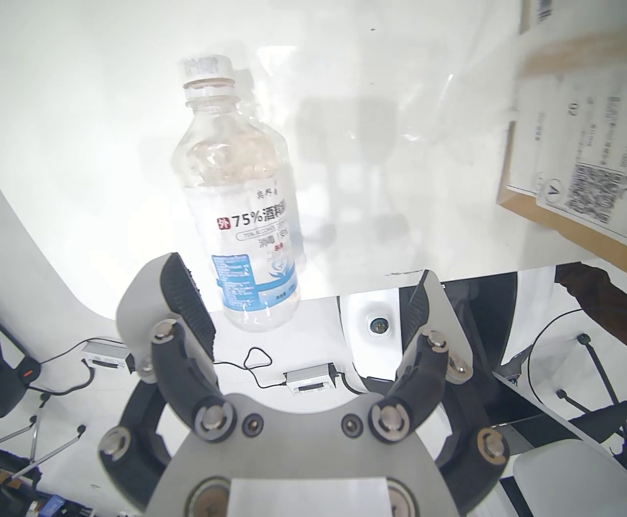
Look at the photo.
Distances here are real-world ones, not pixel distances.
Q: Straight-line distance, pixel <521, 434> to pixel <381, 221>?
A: 70.4 cm
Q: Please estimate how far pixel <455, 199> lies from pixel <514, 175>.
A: 4.3 cm
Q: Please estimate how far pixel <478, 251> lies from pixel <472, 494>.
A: 21.6 cm
